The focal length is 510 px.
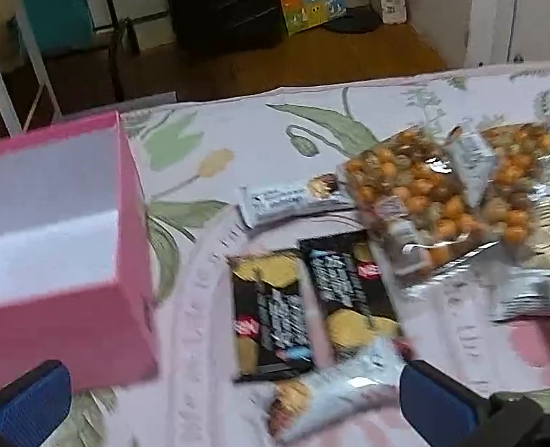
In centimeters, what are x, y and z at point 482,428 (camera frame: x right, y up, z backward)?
(3.8, -3.6, -8.1)

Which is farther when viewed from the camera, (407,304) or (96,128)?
(96,128)

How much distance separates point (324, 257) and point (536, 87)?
0.408 metres

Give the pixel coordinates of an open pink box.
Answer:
(127,233)

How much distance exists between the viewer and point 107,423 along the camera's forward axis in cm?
33.1

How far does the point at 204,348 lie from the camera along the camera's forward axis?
37.2 cm

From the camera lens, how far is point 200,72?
1614 millimetres

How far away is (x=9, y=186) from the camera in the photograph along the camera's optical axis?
44.0 cm

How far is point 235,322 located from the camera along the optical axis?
0.373 metres

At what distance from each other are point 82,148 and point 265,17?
134.7 centimetres

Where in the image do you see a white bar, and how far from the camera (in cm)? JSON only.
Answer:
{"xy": [334, 395], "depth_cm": 30.7}

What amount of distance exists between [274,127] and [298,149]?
0.178 feet

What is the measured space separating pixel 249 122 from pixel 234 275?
236 mm

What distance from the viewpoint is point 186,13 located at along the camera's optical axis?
5.097 feet

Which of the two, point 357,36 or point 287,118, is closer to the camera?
point 287,118

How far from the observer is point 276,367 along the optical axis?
342 mm

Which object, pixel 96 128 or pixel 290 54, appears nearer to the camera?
pixel 96 128

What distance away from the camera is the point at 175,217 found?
481mm

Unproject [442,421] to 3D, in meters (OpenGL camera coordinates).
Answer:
(0.038, -0.044, -0.106)
